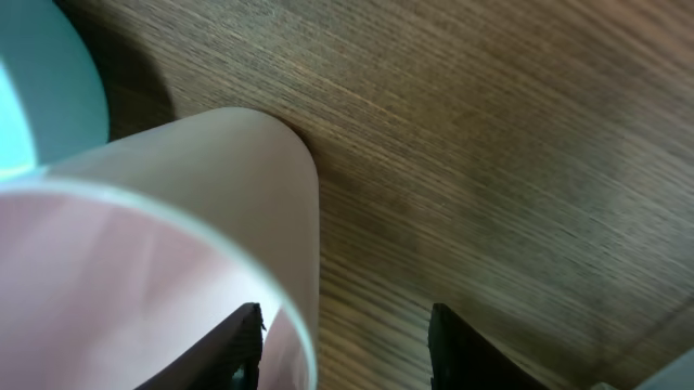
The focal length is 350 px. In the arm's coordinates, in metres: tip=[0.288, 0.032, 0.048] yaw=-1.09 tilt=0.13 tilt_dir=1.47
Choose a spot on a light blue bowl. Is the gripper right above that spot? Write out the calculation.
Light blue bowl: at (54, 112)
Going straight down, the gripper lands at: (361, 221)
Error right in the image ≈ -0.098 m
Error up in the image ≈ 0.049 m
Image right, in the arm's axes = (cos(yaw), sin(yaw)) = (cos(-1.09), sin(-1.09)) = (0.462, -0.887)
Image up, in the arm's axes = (-sin(yaw), cos(yaw)) = (0.887, 0.462)
Move = error right × image right + error up × image up = -0.098 × (0.462, -0.887) + 0.049 × (0.887, 0.462) = (-0.002, 0.110) m
Goal = tip + move = (0.288, 0.032) + (-0.002, 0.110) = (0.286, 0.142) m
Distance to move = √((-0.002)² + 0.110²) = 0.110 m
Lined up (within 0.02 m)? 0.110 ≥ 0.02, so no
